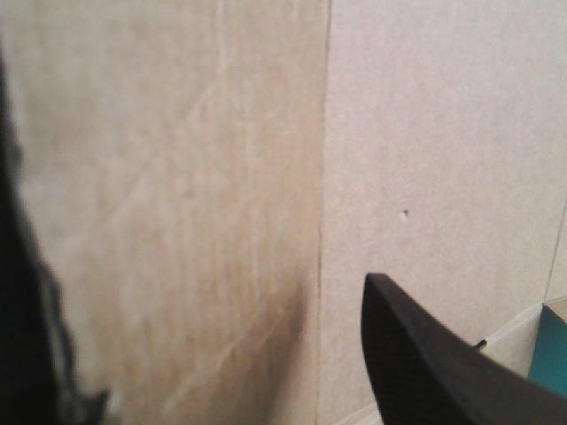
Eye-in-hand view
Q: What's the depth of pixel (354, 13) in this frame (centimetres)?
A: 12.7 cm
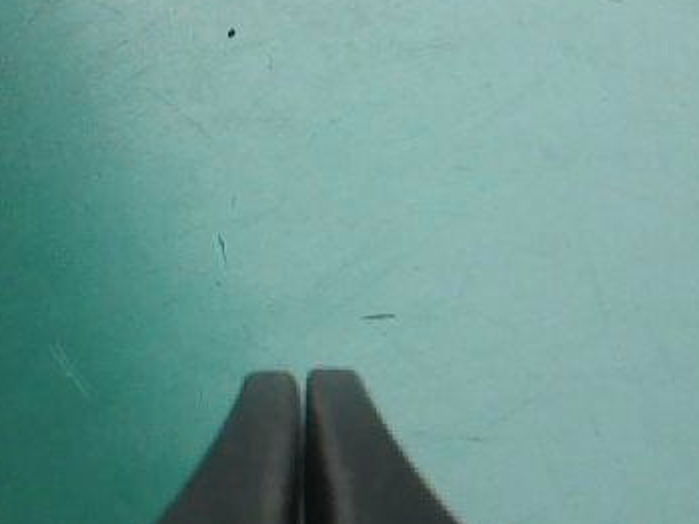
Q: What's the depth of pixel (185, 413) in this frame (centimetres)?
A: 26.7 cm
